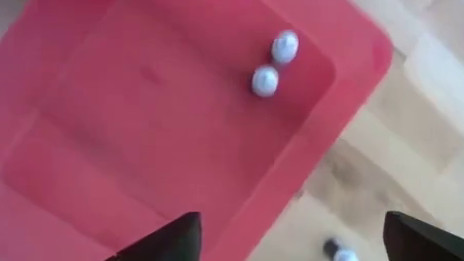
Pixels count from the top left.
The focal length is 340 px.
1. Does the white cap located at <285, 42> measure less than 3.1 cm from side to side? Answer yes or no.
Yes.
